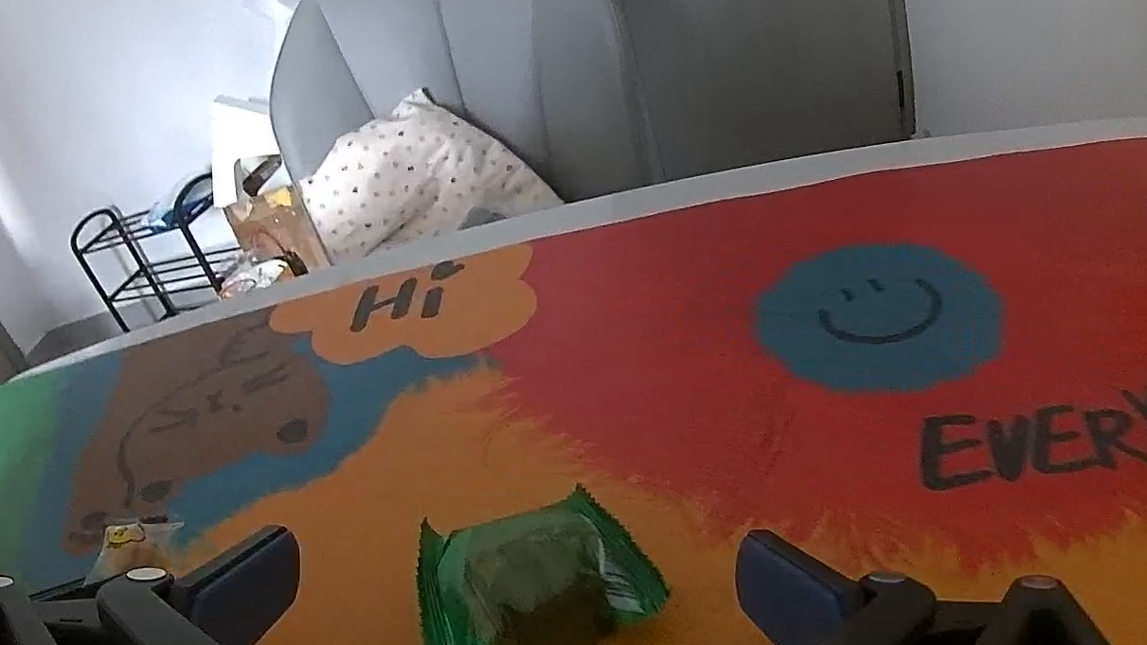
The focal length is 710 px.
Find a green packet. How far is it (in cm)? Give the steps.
Position in the image: (536, 587)
Endpoints: (419, 611), (649, 560)
Span in the image = √((649 − 419)² + (611 − 560)²) = 236 px
Physical span ≈ 5.6 cm
Depth = focal length × physical span / span in the image = 710 × 5.6 / 236 = 16.8 cm
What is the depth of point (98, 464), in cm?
32.6
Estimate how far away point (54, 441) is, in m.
0.364
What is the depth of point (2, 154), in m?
2.040
